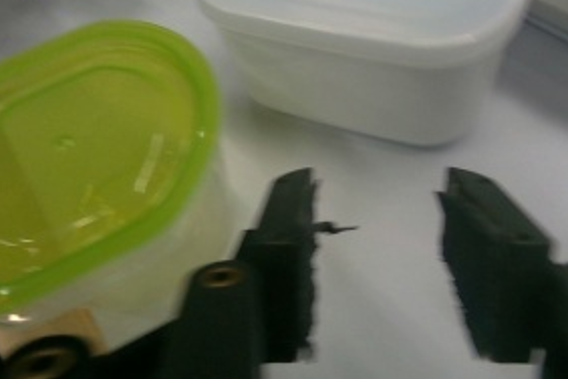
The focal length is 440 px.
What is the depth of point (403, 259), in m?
0.168
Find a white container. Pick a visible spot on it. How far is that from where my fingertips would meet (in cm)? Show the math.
Where the fingertips would meet: pixel (376, 204), depth ≈ 11.2 cm
White container: pixel (369, 29), depth ≈ 14.2 cm
Forward = object depth − fingertip depth = 14.2 − 11.2 = 3.0 cm
Right of the fingertips ≈ 0.0 cm
Down from the fingertips ≈ -5.5 cm
Total distance = √(forward² + right² + down²) = √(3.0² + 0.0² + (-5.5)²) = 6.3 cm
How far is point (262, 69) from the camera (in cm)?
17.9
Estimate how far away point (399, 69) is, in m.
0.148
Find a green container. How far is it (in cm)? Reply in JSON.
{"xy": [67, 158], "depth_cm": 14.4}
